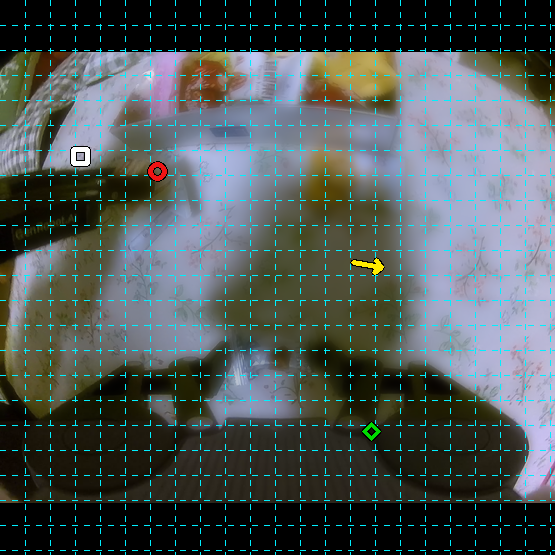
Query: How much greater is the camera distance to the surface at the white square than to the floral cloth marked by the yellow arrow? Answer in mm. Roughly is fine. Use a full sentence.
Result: Seen from the camera, the surface at the white square lies further off than the floral cloth marked by the yellow arrow by about 76 millimetres.
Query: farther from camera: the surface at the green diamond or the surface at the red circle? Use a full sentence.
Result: As for the surface at the green diamond and the surface at the red circle, the farther away is the surface at the red circle.
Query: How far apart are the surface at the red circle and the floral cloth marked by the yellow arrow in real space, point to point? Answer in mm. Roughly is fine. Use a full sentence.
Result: The direct distance between the surface at the red circle and the floral cloth marked by the yellow arrow works out to 170 millimetres.
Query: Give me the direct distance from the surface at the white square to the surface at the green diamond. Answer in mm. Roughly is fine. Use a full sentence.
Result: As the crow flies, the surface at the white square to the surface at the green diamond is 398 millimetres.
